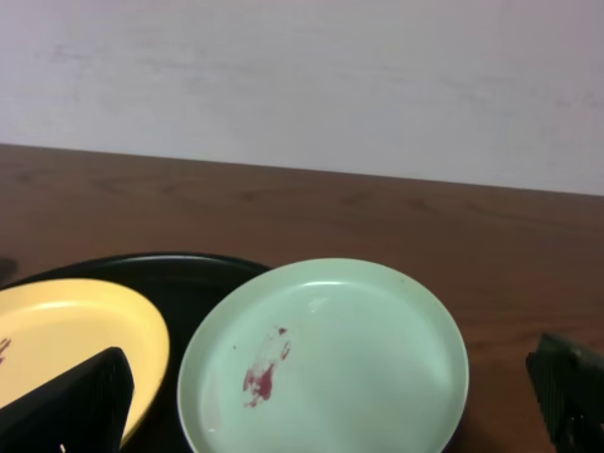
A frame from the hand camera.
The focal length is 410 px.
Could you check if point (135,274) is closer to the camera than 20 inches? yes
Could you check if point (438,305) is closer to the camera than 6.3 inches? no
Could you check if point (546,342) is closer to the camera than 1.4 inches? no
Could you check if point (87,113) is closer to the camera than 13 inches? no
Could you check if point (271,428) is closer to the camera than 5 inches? no
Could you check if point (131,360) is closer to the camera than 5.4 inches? no
